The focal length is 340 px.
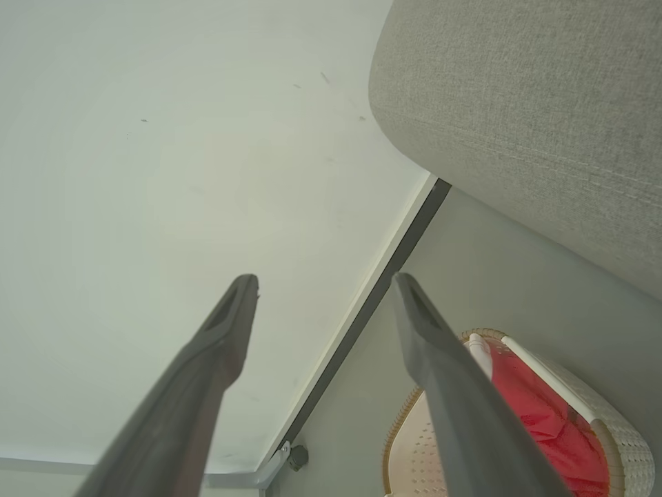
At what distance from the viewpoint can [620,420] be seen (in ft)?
1.052

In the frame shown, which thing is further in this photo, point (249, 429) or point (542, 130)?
point (249, 429)

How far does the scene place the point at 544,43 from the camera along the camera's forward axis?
0.631 ft

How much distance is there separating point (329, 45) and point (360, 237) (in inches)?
14.26

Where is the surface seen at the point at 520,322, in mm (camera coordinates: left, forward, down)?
(-302, 509, 117)

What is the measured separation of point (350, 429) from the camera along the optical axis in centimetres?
79.9

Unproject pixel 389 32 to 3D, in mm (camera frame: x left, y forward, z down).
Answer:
(-68, 398, -250)

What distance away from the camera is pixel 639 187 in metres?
0.152

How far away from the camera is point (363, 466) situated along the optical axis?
2.359 feet

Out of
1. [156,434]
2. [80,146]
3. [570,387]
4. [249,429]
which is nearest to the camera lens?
[156,434]

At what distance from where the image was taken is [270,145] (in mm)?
616

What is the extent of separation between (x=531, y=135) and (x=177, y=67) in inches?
20.92

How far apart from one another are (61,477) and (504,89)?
1268 millimetres

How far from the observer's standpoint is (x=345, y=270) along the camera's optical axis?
77.2 cm

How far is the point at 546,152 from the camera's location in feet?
0.652

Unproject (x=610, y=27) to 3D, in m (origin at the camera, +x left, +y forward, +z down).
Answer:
(-0.135, 0.157, -0.107)

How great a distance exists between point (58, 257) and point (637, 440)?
0.912 meters

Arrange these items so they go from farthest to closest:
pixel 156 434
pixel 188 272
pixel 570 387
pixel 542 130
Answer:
pixel 188 272
pixel 570 387
pixel 542 130
pixel 156 434

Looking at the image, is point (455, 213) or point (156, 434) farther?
point (455, 213)

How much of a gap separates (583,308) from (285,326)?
1.989ft

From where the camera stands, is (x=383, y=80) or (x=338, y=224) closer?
(x=383, y=80)

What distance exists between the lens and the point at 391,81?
37.9cm

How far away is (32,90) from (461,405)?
27.53 inches
